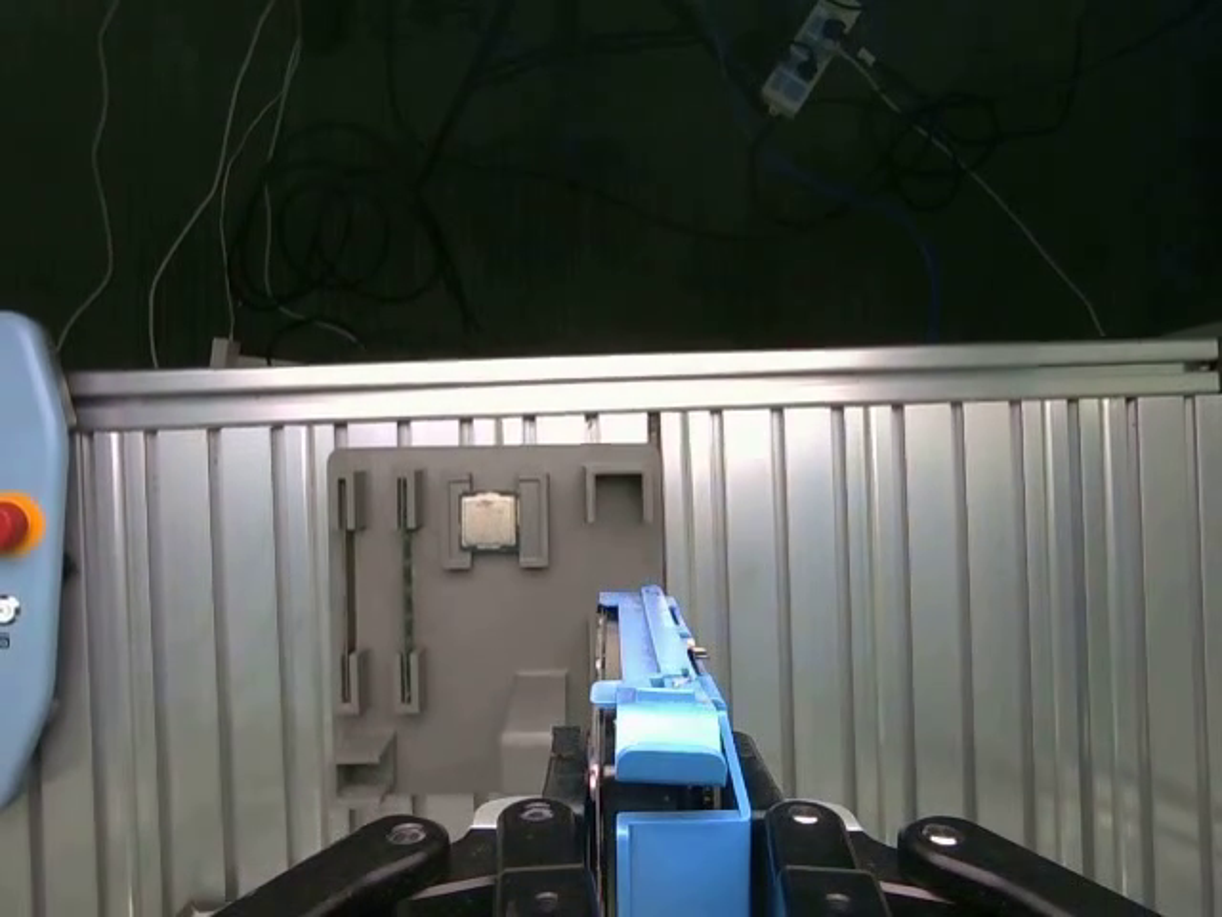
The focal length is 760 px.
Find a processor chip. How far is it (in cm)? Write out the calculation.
Location: (493, 518)
Edge pixels: (489, 491), (489, 551)
Size in the image = 551 - 491 = 60 px
Actual size: about 3.6 cm
Distance = focal length * actual size / size in the image = 760 * 3.6 / 60 = 45.6 cm
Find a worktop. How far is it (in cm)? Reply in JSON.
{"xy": [917, 610], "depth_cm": 49.4}
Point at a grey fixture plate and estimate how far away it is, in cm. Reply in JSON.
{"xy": [422, 648], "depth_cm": 46.8}
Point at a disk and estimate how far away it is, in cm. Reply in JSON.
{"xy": [648, 660], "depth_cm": 16.8}
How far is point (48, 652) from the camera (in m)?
0.439
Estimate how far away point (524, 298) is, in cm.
131.8
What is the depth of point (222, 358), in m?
1.288
